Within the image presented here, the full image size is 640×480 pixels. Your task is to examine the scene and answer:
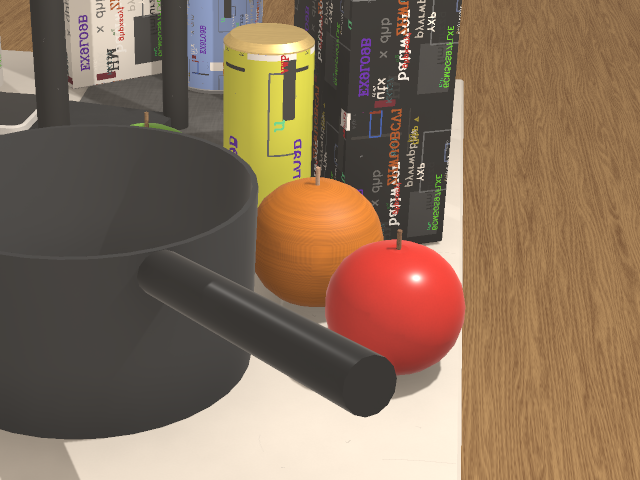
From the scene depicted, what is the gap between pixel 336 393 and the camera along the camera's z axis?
41.8 cm

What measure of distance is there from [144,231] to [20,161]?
0.264ft

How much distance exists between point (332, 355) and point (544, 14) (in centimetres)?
449.8

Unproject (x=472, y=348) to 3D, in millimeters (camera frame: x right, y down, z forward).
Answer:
(299, 212, 2450)

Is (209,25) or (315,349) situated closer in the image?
(315,349)

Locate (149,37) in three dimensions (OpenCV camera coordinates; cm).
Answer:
(-14.4, -17.1, 105.8)

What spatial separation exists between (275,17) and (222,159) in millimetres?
3993

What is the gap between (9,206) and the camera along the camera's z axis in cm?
68.9

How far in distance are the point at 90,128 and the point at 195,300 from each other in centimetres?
21.9

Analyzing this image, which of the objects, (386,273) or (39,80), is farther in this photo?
(39,80)

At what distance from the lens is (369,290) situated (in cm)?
61.3

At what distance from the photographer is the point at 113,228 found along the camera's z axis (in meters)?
0.717

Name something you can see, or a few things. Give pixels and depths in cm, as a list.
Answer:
- can [269, 101]: 71.3 cm

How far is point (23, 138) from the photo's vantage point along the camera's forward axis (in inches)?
26.79

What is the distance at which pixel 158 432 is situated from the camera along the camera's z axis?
593 mm

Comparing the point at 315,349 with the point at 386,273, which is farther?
the point at 386,273

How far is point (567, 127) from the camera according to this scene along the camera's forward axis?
3619 mm

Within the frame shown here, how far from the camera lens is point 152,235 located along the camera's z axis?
716 millimetres
